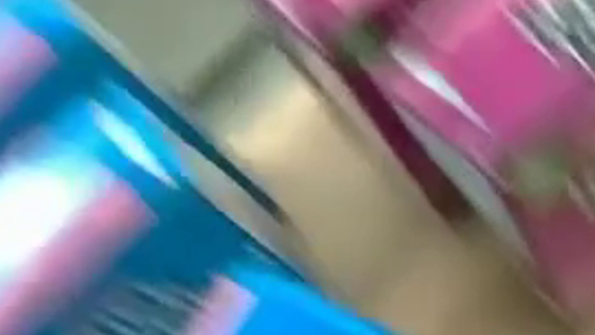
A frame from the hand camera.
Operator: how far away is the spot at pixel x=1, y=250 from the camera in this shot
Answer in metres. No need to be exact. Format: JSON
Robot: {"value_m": 0.17}
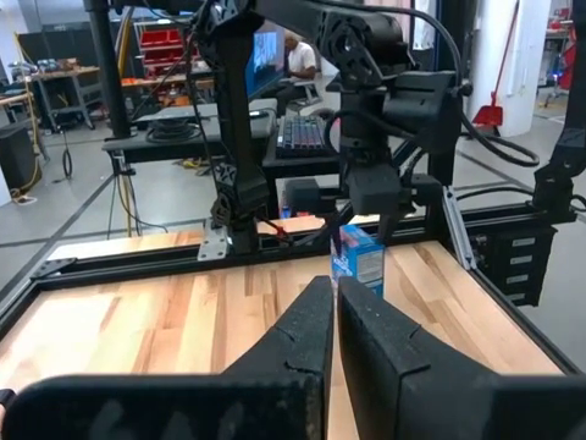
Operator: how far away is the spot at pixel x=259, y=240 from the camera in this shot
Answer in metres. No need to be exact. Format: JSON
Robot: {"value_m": 0.76}
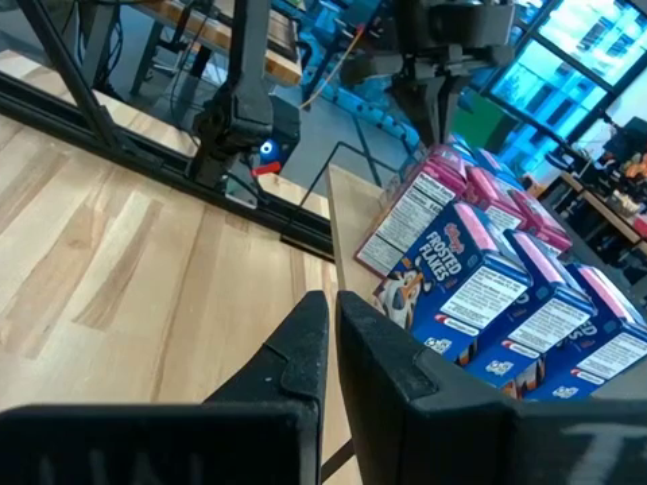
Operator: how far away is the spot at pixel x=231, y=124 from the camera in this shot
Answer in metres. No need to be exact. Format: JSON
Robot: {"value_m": 0.56}
